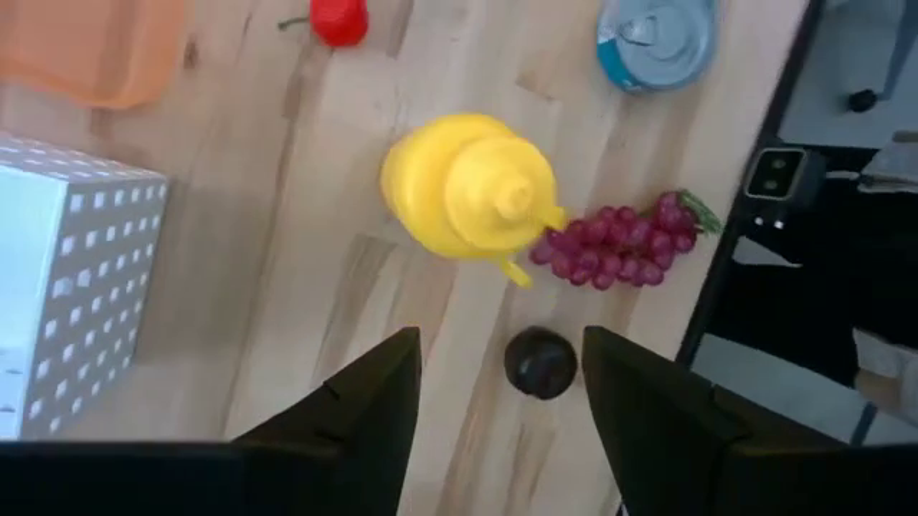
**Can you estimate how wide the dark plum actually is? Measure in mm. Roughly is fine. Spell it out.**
fifty-seven millimetres

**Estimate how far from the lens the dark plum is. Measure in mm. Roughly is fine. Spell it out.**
three hundred fifty-three millimetres

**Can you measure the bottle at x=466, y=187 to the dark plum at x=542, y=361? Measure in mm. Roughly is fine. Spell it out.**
two hundred thirteen millimetres

